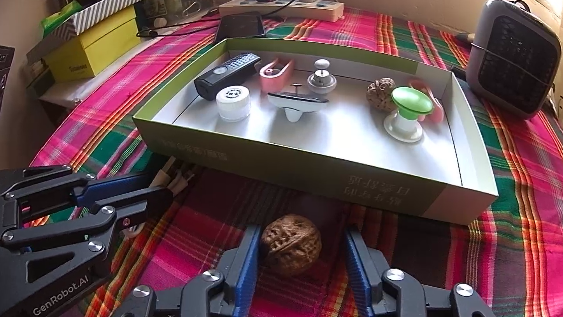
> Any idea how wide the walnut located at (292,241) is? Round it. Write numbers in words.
Three centimetres.
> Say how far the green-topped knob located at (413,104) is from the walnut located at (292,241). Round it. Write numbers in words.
Thirteen centimetres.
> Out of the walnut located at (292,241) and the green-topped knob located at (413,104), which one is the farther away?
The green-topped knob.
